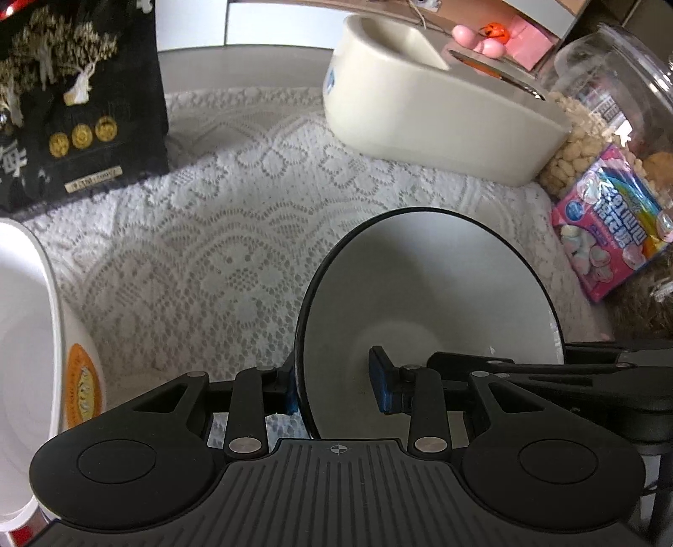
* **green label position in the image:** not visible
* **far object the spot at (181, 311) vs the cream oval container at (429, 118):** the cream oval container at (429, 118)
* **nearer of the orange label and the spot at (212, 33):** the orange label
